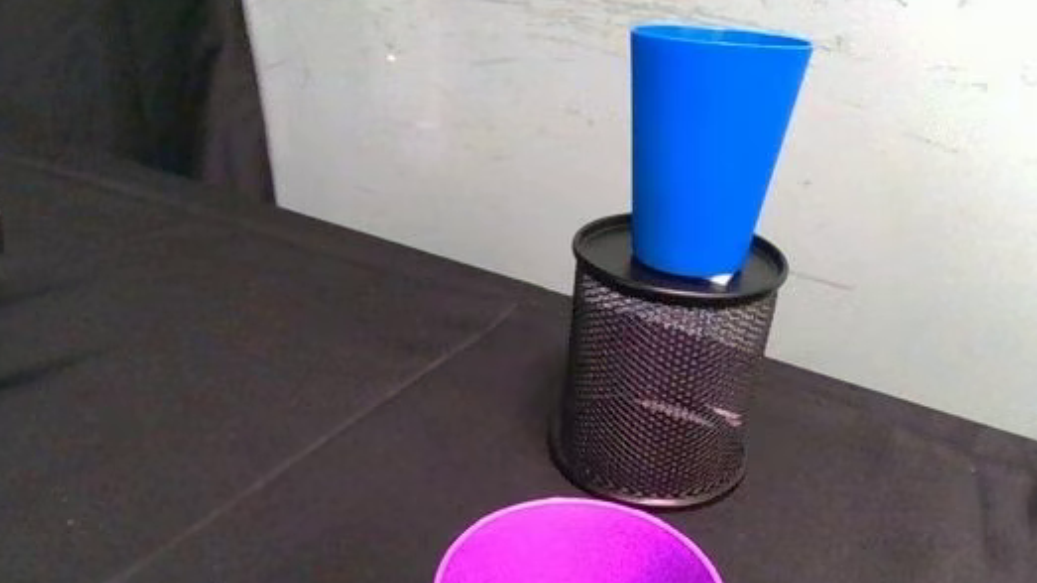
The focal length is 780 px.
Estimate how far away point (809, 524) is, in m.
0.319
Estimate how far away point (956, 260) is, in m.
0.616
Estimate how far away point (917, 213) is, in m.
0.617
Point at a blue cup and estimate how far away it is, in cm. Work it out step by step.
Pixel: (712, 88)
Opposite edges: (633, 151), (778, 151)
Size in the image = 778 - 633 = 145 px
Real size ≈ 5.0 cm
Distance = focal length * real size / size in the image = 780 * 5.0 / 145 = 26.9 cm
